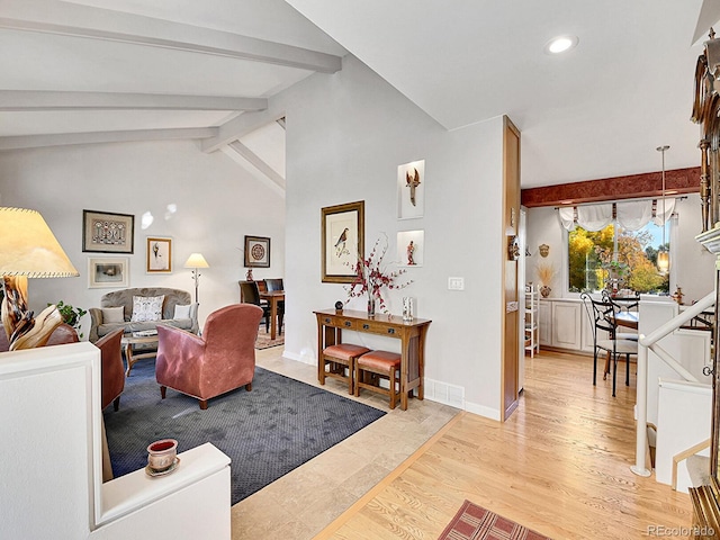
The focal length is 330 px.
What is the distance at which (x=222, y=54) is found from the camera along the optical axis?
320cm

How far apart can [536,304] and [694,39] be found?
431 centimetres

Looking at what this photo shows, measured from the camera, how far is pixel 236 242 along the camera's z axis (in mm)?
7188

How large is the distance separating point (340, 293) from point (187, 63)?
10.1ft

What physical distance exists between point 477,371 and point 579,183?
3.54 meters

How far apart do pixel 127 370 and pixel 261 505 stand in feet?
10.9

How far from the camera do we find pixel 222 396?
11.1 feet

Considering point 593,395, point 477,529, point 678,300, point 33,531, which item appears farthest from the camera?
point 678,300

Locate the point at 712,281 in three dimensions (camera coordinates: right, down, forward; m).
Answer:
(4.92, 0.16, 4.64)

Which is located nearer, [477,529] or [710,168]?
[710,168]

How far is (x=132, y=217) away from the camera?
5680 mm

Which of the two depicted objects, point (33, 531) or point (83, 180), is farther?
point (83, 180)

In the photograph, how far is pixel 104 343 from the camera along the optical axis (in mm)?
2662

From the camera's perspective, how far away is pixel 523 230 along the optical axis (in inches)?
201

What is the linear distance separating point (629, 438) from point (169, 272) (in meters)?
6.78

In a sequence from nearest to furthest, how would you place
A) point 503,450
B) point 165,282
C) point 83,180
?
1. point 503,450
2. point 83,180
3. point 165,282

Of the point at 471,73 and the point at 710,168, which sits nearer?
the point at 710,168

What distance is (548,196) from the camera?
16.8 ft

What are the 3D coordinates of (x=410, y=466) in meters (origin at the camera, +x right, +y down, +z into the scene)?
(0.34, 1.32, 2.24)

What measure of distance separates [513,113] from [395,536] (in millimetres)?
3106

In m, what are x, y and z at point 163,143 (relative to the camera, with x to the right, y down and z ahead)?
(-3.57, -2.30, 6.05)

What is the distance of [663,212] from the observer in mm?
4609

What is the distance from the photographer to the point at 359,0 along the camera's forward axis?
1634 mm
